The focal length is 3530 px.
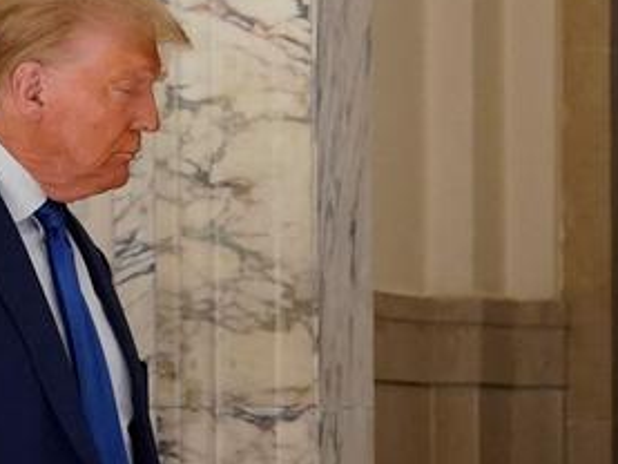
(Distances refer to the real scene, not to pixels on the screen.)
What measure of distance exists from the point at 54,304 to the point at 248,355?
134 centimetres

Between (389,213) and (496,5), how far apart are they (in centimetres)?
68

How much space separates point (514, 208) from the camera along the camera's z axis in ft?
27.8

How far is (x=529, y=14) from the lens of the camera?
27.8 feet

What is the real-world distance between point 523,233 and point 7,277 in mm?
3873

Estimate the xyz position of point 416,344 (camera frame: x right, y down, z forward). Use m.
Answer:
(0.24, 0.26, 8.07)

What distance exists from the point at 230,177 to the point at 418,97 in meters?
2.16

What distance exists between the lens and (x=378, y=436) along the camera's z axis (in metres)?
7.86

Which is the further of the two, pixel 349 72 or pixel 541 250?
pixel 541 250

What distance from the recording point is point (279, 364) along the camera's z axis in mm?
6109

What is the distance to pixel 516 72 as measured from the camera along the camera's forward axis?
8489 millimetres

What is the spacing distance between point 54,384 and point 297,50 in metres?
1.56

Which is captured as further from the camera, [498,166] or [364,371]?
[498,166]

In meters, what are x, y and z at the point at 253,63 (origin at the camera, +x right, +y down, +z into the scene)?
(-0.10, -0.29, 6.14)

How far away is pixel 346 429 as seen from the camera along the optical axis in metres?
6.28

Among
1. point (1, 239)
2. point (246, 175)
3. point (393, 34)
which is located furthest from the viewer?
point (393, 34)

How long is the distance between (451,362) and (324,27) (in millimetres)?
2127

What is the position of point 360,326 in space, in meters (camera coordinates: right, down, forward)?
(0.09, 0.17, 6.40)

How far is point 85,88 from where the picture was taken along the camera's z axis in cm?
484

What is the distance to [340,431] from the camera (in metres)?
6.23

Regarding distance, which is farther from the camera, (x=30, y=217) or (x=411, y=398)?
(x=411, y=398)

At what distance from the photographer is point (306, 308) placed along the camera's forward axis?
20.0ft

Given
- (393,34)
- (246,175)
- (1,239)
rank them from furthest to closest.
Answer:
(393,34), (246,175), (1,239)
